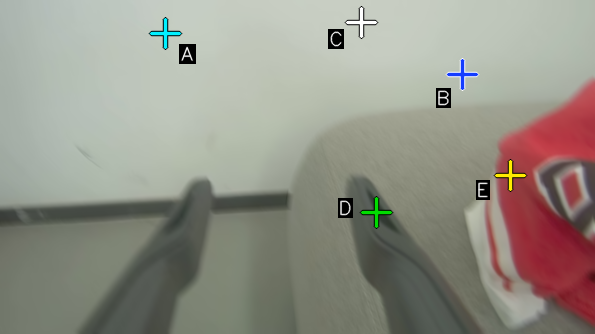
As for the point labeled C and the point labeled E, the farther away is the point labeled C.
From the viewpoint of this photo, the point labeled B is 70.9 centimetres away.
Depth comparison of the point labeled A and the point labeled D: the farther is the point labeled A.
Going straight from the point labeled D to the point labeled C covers 60.3 centimetres.
